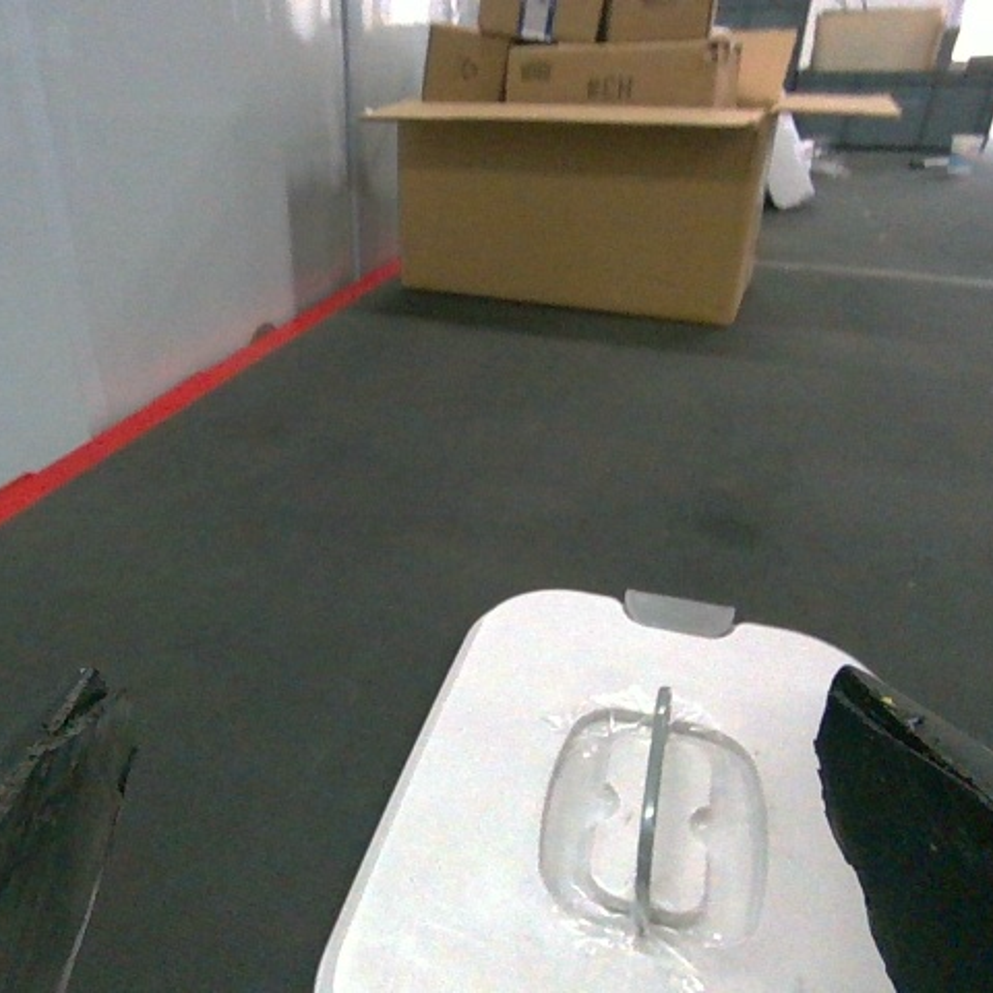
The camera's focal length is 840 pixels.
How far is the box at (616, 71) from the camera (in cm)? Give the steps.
True size ≈ 27.3 cm
Edges: (509, 71), (737, 71)
Size in the image = 737 - 509 = 228 px
Distance from the camera = focal length · true size / size in the image = 840 · 27.3 / 228 = 100.6 cm
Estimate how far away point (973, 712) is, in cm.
45.4
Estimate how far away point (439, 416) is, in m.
0.825
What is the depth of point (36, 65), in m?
0.694
